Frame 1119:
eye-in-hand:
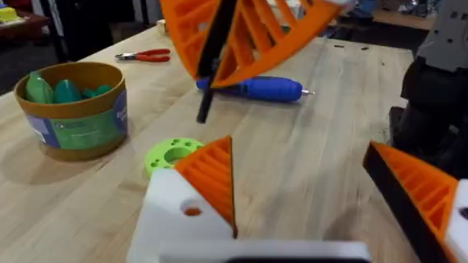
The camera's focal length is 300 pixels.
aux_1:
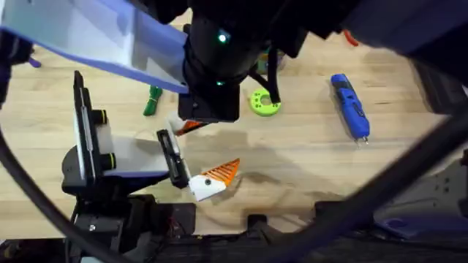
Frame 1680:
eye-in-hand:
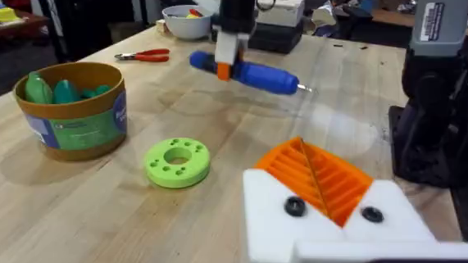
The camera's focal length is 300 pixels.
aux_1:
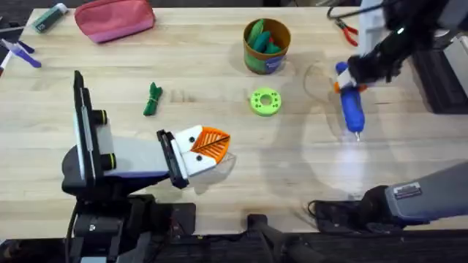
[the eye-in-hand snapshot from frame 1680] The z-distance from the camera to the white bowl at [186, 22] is 80.5 centimeters.
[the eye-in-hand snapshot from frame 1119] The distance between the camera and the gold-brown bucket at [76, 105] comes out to 36.4 centimeters.
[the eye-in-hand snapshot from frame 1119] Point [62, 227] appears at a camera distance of 33.1 centimeters.
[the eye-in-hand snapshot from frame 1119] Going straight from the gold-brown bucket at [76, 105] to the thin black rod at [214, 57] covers 29.9 centimeters.
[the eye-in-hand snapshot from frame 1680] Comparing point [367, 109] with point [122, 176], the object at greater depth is point [367, 109].
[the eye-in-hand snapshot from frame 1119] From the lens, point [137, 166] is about 41.8 centimeters away.
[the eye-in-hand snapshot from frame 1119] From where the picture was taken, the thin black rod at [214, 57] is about 12.9 centimeters away.
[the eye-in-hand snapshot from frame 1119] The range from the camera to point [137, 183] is 39.1 centimeters.
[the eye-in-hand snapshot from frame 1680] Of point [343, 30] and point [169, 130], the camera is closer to point [169, 130].
